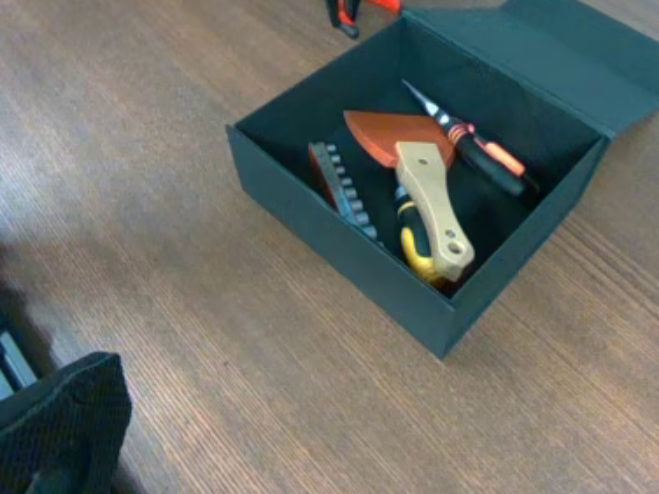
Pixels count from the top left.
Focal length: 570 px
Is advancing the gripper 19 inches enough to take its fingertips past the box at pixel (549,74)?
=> yes
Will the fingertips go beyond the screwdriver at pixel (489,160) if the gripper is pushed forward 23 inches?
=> yes
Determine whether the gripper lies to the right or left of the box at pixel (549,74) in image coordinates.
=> left
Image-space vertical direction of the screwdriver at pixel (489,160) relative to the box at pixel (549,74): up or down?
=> down
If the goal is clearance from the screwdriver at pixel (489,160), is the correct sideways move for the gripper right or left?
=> left
